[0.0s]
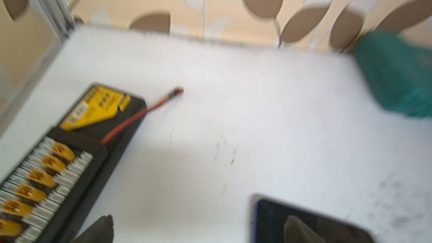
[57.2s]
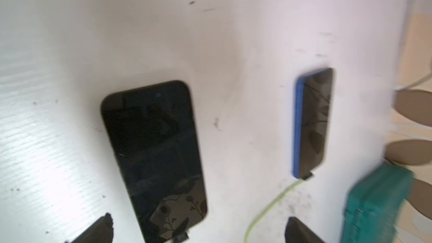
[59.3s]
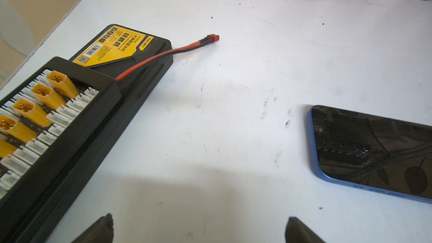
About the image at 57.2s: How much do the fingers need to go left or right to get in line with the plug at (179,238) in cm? 2.1 centimeters left
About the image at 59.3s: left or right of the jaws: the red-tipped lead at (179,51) Left
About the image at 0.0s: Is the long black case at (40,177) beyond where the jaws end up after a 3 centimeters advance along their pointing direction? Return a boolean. True
